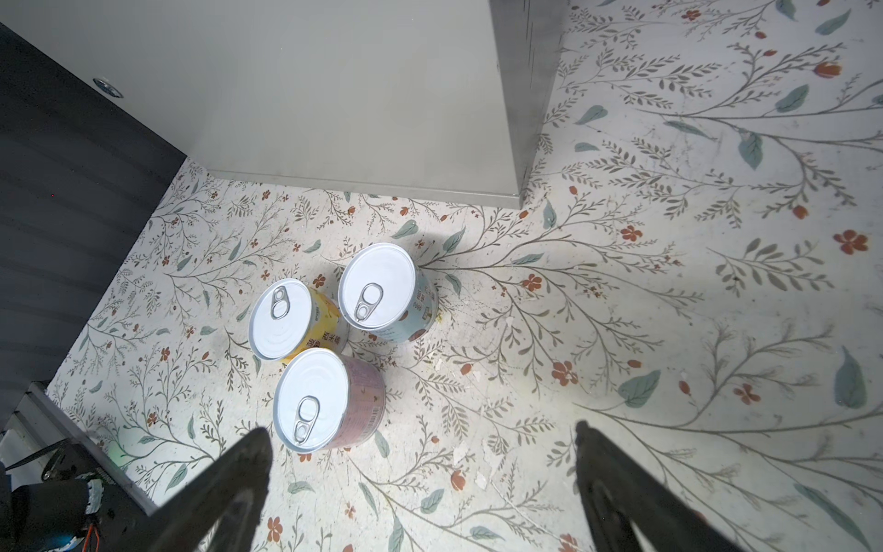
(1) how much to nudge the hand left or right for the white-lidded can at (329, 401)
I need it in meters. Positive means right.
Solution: -0.074
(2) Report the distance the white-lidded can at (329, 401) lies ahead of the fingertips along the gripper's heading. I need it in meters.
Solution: 0.114
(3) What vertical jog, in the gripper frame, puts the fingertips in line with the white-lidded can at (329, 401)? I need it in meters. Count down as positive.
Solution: 0.110
